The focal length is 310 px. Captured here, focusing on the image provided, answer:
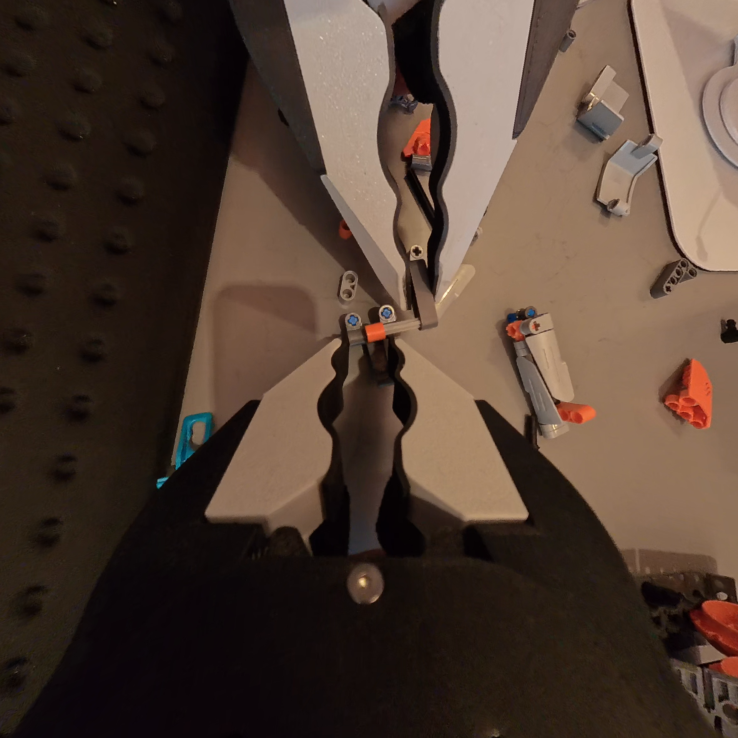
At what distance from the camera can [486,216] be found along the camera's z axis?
0.183 metres

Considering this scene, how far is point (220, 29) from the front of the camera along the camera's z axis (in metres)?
0.146

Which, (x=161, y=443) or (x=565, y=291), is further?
(x=565, y=291)

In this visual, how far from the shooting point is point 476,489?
6.8cm

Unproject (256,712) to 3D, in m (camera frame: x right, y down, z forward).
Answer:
(-0.014, 0.042, 0.038)

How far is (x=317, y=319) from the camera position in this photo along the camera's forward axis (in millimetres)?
157

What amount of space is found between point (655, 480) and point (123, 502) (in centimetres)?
27.3

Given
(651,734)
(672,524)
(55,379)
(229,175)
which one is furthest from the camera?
(672,524)

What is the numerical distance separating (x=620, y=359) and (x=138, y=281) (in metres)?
0.258

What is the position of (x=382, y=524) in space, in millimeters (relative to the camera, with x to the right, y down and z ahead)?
(7, 76, 151)

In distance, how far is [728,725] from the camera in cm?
10.8

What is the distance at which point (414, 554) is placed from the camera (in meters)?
0.152

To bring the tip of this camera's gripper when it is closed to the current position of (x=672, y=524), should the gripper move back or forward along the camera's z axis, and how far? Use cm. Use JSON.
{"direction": "forward", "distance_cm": 3.1}

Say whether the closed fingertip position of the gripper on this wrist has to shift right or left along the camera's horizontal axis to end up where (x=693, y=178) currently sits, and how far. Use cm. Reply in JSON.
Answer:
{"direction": "right", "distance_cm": 22.6}

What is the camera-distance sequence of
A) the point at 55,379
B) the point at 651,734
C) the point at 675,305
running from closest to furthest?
the point at 651,734 → the point at 55,379 → the point at 675,305

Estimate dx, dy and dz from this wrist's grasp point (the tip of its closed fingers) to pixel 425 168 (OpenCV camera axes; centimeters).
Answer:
(3.2, -9.9, 2.3)

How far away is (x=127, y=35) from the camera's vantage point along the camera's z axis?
0.132m

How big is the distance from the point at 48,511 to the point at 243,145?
0.585ft

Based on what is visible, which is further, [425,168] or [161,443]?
[425,168]

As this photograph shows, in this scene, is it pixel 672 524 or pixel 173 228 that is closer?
pixel 173 228

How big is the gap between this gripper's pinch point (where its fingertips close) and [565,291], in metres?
0.129

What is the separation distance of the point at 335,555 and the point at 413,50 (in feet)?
0.641

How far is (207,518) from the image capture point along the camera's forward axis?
0.062 m

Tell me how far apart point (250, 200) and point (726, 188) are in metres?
0.325

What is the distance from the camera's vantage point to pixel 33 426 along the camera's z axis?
0.110 m

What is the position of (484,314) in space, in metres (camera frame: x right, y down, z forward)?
(0.065, -0.031, 0.176)

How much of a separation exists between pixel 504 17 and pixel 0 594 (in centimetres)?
23.0
